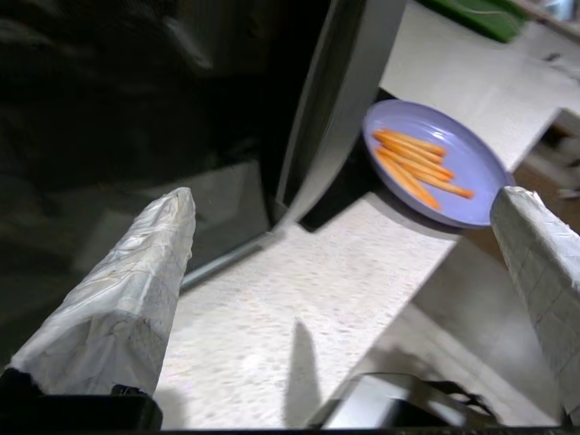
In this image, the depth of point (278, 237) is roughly 32.3 cm.
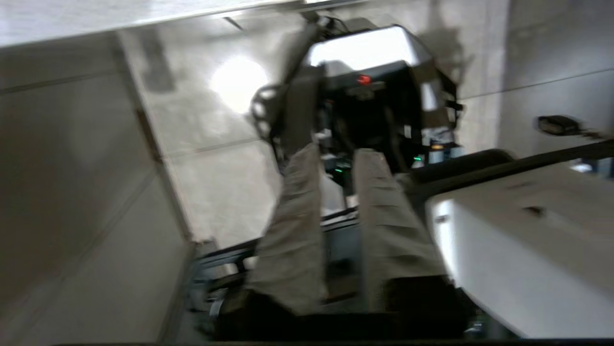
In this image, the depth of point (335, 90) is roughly 94.4 cm.
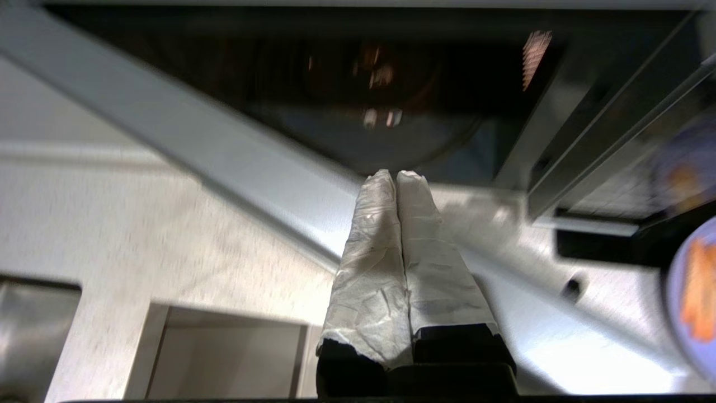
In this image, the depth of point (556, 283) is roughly 39.5 cm.
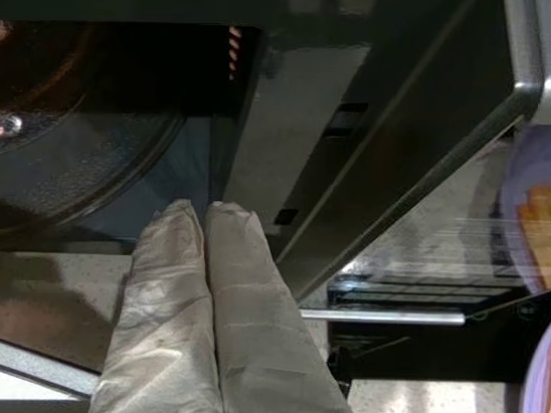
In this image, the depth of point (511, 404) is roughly 41.5 cm.
